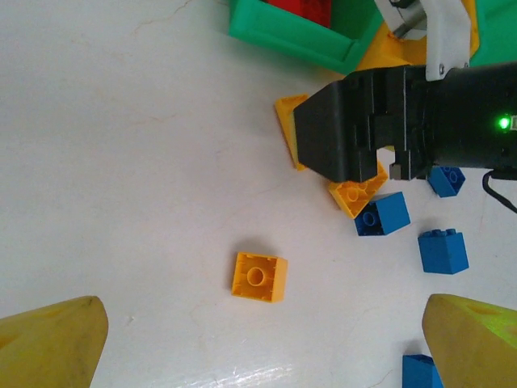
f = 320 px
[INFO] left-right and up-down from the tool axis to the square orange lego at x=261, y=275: Left by 1 millimeter; down by 79 millimeters.
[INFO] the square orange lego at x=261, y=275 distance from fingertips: 136 millimeters.
